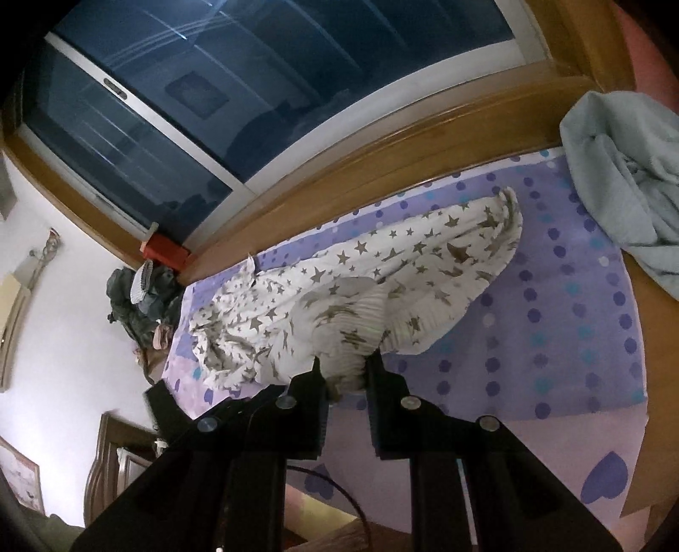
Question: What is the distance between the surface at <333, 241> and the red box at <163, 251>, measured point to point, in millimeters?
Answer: 846

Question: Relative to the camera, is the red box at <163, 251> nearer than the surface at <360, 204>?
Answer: no

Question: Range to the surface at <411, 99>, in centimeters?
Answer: 33.1

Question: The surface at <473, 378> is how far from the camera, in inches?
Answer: 7.3

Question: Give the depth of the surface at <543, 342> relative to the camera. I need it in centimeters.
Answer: 15.8

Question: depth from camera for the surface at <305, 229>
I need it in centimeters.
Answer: 50.0

